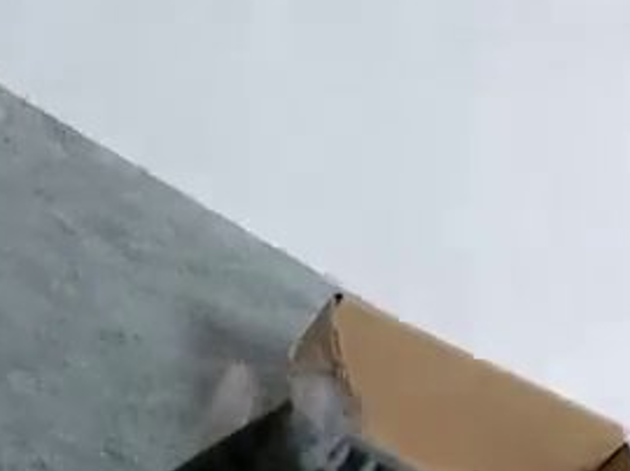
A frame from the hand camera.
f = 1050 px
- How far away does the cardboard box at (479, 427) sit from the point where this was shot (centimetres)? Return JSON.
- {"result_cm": 41.3}
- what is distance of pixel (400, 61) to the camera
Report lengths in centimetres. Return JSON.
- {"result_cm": 45.6}
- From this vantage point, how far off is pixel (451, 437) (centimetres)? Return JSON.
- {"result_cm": 41.4}
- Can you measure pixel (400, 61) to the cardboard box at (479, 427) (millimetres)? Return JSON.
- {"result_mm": 160}
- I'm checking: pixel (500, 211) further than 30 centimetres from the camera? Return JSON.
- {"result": true}
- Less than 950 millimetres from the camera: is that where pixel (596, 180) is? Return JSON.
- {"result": true}
